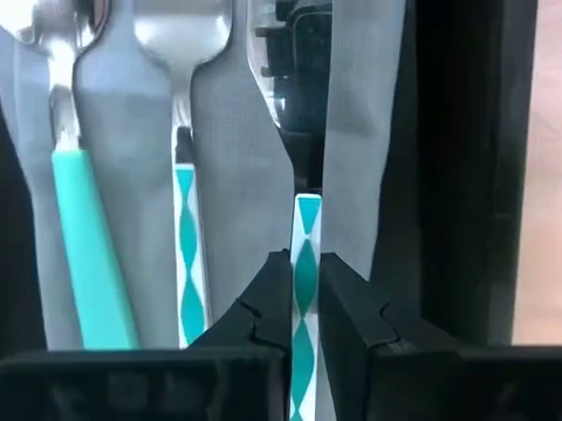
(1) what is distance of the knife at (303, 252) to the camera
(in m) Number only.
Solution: 0.118
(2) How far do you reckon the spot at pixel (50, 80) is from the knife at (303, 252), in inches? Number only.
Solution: 3.9
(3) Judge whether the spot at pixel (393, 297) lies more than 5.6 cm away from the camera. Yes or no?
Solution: Yes.
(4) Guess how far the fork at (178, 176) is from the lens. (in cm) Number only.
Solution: 12.4
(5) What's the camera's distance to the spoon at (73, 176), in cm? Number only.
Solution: 12.3
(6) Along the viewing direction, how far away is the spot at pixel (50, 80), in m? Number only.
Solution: 0.120
